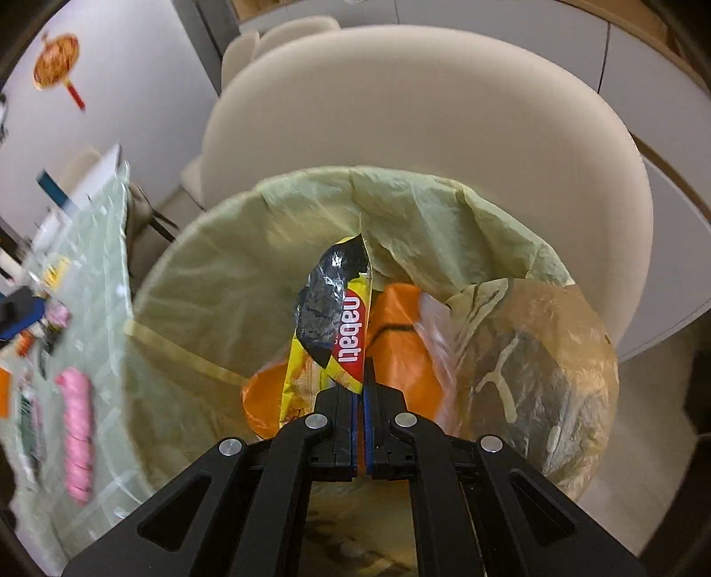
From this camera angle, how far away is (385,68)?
4.69 inches

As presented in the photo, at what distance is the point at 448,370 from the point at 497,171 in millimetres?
111

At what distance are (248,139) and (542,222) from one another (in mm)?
211

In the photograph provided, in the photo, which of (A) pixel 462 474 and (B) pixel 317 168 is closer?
(A) pixel 462 474

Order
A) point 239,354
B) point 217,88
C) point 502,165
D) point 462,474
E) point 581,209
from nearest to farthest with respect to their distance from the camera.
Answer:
point 462,474 < point 581,209 < point 502,165 < point 239,354 < point 217,88

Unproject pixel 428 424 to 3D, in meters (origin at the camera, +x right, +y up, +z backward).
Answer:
(0.022, -0.038, -0.075)

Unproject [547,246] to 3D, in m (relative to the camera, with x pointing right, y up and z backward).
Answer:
(0.096, 0.027, -0.112)

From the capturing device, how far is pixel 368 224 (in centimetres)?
18.3

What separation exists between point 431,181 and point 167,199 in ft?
7.461

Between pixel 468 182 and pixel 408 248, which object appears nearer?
pixel 468 182

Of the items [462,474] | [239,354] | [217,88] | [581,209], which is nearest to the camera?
[462,474]

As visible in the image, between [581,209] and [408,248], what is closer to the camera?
[581,209]

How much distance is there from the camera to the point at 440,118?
0.413 feet

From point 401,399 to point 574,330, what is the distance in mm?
73

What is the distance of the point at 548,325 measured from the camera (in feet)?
0.305

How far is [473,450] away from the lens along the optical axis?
0.067 metres

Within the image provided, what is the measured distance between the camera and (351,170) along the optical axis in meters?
0.161

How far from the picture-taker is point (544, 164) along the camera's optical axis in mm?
105

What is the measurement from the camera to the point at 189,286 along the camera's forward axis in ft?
0.450

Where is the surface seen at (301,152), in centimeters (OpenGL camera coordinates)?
(-3.8, 10.3, -17.1)

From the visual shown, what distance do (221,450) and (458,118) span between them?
18.1 centimetres

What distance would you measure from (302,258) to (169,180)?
2151 millimetres

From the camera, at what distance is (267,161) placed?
0.182m
